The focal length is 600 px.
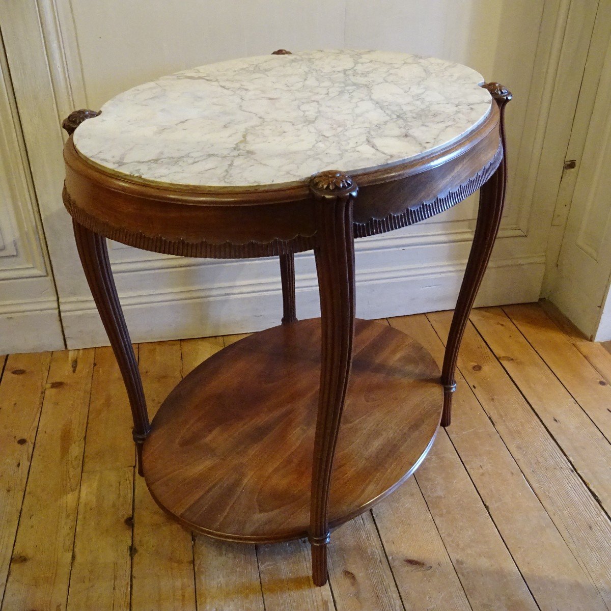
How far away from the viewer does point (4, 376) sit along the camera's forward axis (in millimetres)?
1635

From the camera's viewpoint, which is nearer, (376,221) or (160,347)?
(376,221)

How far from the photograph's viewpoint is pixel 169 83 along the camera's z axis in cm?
110

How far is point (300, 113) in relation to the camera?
0.95 metres

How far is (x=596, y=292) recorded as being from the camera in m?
1.68

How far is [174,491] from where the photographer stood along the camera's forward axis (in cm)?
115

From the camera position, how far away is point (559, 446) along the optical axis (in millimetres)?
1395

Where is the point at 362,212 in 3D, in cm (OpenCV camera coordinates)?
(8, -12, 79)

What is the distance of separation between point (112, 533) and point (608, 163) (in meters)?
1.52

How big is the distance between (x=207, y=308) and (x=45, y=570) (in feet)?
2.60

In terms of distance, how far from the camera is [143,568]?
1157 millimetres

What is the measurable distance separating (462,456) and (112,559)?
787 millimetres

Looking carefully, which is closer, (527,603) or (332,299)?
(332,299)

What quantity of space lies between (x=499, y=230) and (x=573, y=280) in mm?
277

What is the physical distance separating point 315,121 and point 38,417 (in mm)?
1070

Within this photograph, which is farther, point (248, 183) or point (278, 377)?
point (278, 377)

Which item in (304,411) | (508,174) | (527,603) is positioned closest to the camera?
(527,603)

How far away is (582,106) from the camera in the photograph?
160 centimetres

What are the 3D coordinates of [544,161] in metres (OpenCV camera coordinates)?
(0.67, -0.40, 1.67)

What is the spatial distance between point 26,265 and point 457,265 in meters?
1.22

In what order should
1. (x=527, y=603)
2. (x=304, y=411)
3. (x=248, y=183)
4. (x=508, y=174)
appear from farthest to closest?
(x=508, y=174)
(x=304, y=411)
(x=527, y=603)
(x=248, y=183)

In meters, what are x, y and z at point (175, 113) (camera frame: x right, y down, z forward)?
(-0.21, -0.31, 0.97)

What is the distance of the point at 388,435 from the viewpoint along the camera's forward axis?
1254 mm
